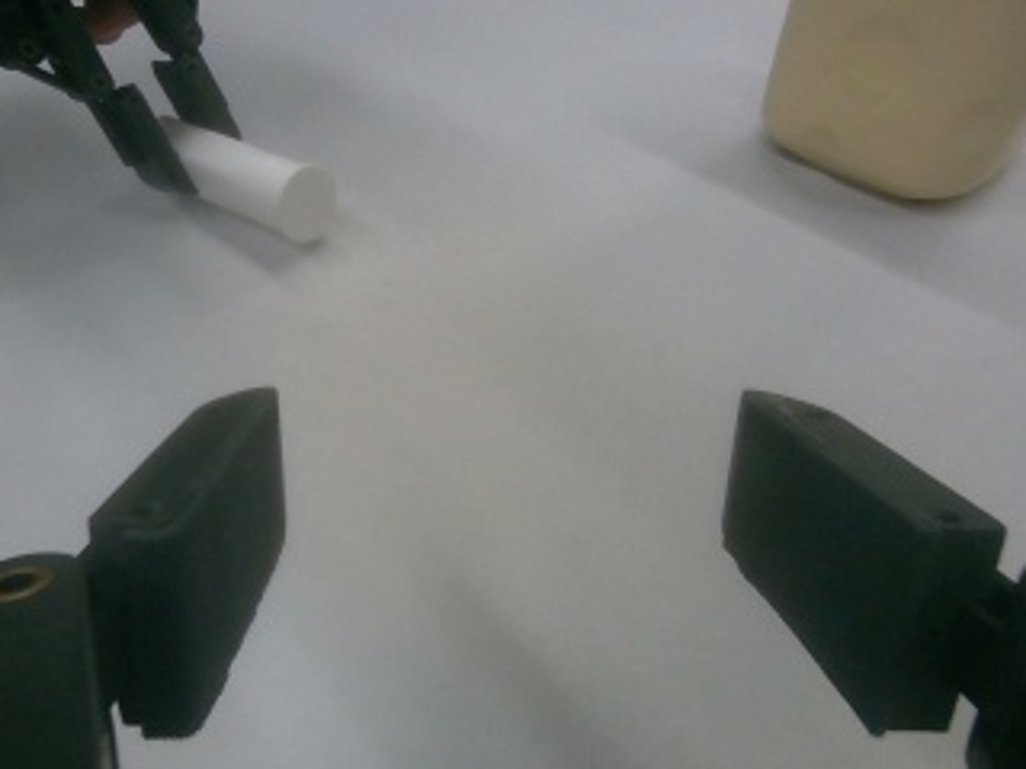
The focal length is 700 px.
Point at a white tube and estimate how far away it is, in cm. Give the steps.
Location: (261, 184)
Edges: (184, 163), (332, 214)
Span in pixels = √((332 − 184)² + (214 − 163)²) = 157 px
Real span ≈ 5.8 cm
Depth = focal length × real span / span in pixels = 700 × 5.8 / 157 = 25.9 cm
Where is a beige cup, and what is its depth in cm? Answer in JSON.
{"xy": [915, 84], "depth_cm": 22.3}
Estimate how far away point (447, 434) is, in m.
0.196
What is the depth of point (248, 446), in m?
0.085
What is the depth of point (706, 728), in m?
0.143
